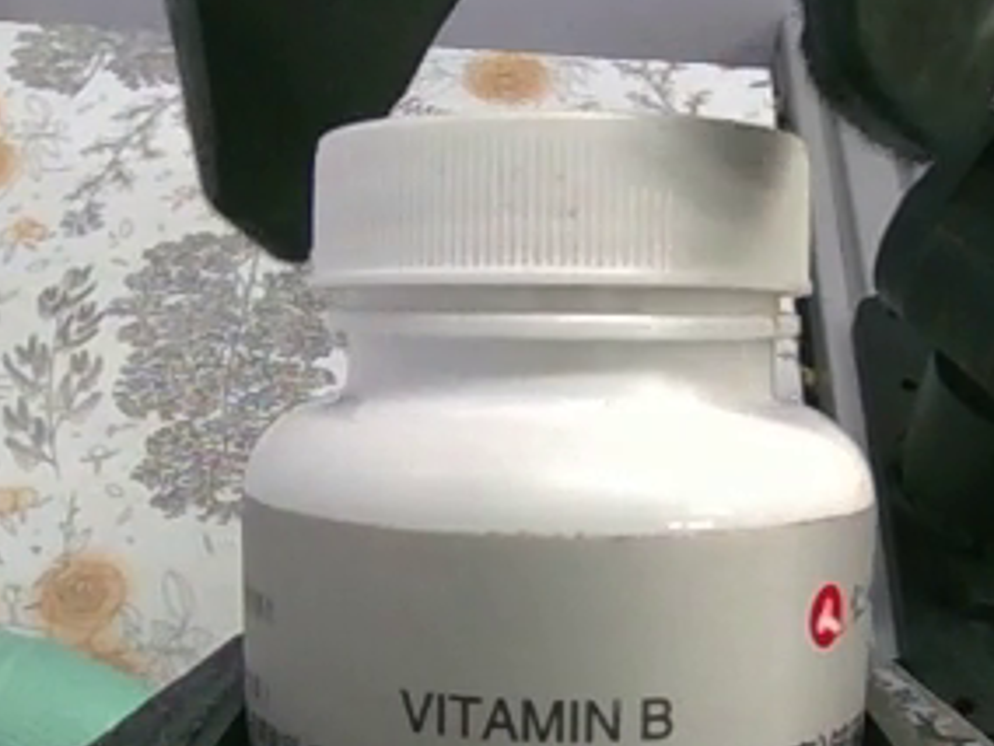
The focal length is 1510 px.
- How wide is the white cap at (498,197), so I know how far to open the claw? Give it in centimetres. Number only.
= 1.1
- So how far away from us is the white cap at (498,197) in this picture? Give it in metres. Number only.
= 0.103
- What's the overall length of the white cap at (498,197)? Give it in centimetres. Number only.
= 3.6
